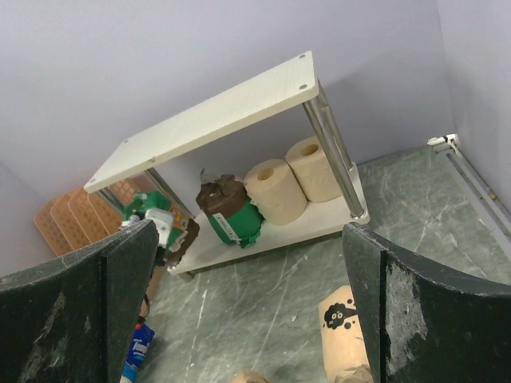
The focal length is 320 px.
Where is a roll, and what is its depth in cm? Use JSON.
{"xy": [272, 187], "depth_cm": 65.1}
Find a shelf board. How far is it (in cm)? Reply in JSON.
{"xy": [286, 85], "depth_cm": 51.6}
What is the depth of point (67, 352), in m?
0.077
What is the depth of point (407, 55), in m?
0.675
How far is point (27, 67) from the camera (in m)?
0.773
